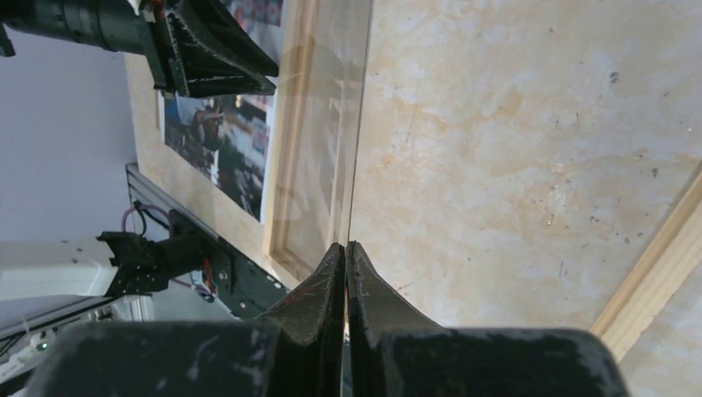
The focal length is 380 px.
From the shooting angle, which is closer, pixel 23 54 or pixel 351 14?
pixel 351 14

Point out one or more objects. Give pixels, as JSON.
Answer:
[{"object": "clear pane", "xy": [326, 117]}]

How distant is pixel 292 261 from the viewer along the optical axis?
44.6 centimetres

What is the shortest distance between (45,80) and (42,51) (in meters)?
0.046

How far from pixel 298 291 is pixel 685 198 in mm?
216

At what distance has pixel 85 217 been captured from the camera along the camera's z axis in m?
0.766

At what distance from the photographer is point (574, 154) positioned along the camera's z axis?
224mm

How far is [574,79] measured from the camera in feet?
0.705

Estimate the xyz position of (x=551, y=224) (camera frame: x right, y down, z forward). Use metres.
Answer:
(0.132, 0.017, 0.243)

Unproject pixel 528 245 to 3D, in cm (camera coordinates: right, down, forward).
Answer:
(12.3, 3.3, 25.7)

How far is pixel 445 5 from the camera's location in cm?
25.5

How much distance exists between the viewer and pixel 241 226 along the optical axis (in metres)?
0.516

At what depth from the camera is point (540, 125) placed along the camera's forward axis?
23.3 centimetres

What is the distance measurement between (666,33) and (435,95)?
13.5 centimetres

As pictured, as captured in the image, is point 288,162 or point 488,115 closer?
point 488,115

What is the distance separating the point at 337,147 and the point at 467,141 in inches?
5.29

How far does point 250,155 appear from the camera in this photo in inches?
17.88
